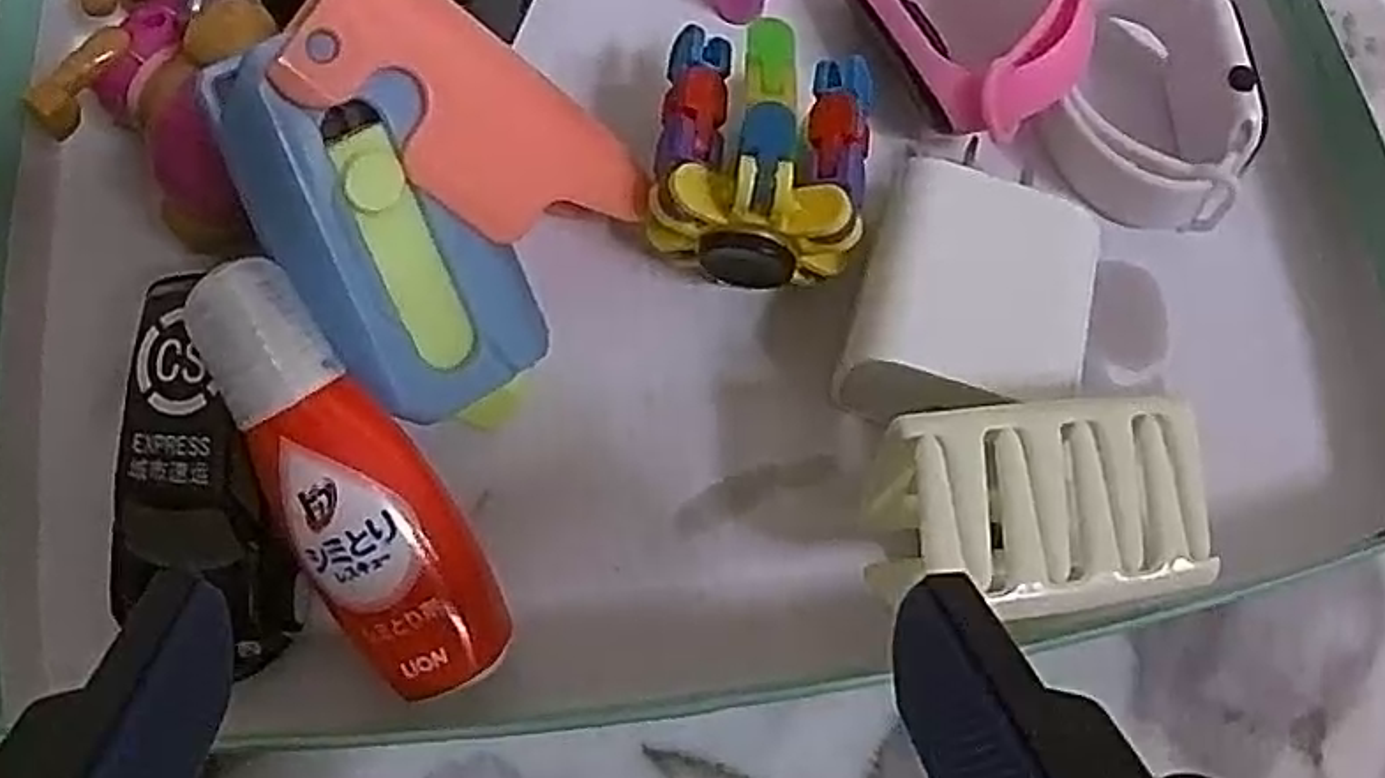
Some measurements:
To make the red bottle @ (367, 514)'s bounding box enclose the blue-and-orange toy @ (759, 212) as well, do you extend it on the right or left side? -> Right.
Working rightmost-first in the camera view, which should be grasped before the other, the red bottle @ (367, 514) or the white watch @ (1161, 187)? -> The white watch.
If the blue-and-orange toy @ (759, 212) and the white watch @ (1161, 187) traded places, would the blue-and-orange toy @ (759, 212) end up to the left or right of the white watch @ (1161, 187)? -> Right.
Reading the picture upward from its lower edge, which comes last, the white watch @ (1161, 187) or the red bottle @ (367, 514)? -> The white watch.
